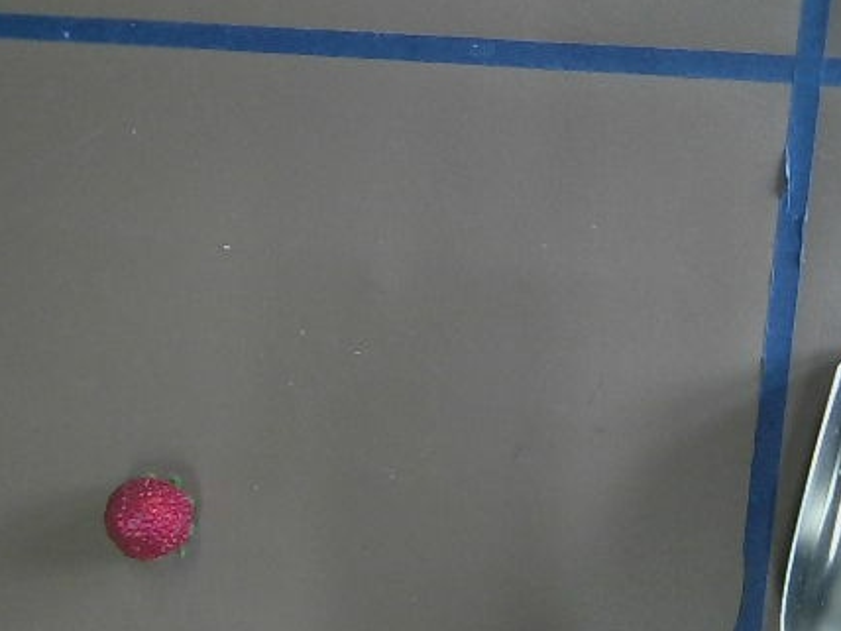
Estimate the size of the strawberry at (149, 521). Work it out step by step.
Real span ≈ 3.1 cm
Edges: (149, 476), (149, 559)
Span in pixels = 559 - 476 = 83 px
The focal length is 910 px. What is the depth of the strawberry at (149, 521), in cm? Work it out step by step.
Distance from the camera = focal length * real span / span in pixels = 910 * 3.1 / 83 = 34.0 cm
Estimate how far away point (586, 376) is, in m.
0.34
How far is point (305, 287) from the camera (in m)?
0.35
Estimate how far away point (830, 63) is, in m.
0.33
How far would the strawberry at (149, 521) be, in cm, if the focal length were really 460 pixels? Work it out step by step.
Distance from the camera = focal length * real span / span in pixels = 460 * 3.1 / 83 = 17.2 cm
